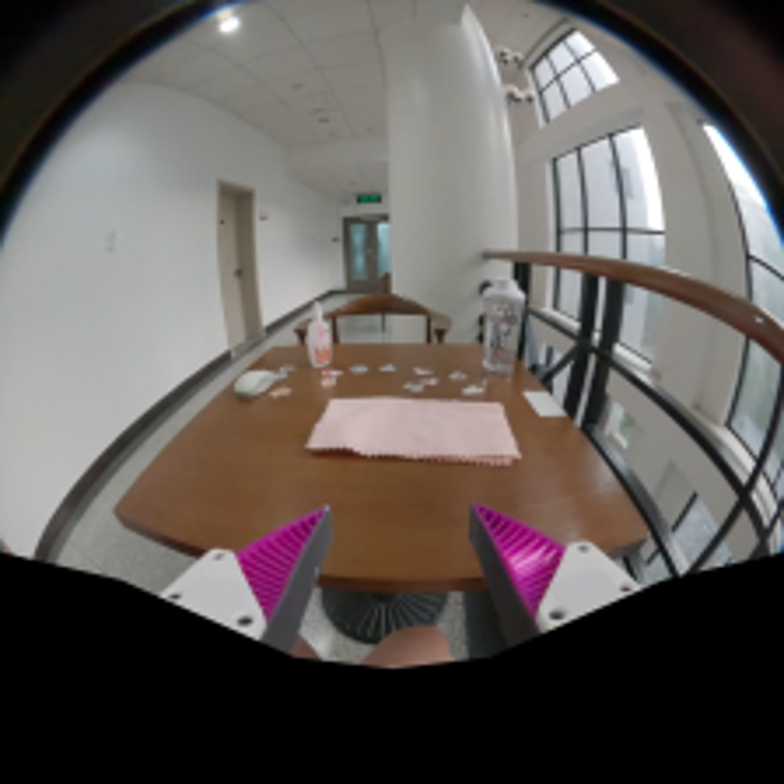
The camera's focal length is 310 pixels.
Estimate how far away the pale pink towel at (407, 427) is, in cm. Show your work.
Physical span ≈ 29.9 cm
Endpoints: (321, 423), (513, 434)
Span in pixels = √((513 − 321)² + (434 − 423)²) = 192 px
Depth = focal length × physical span ÷ span in pixels = 310 × 29.9 ÷ 192 = 48.3 cm
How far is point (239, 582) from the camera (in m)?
0.075
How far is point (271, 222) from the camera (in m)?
3.836
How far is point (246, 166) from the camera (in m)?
2.772
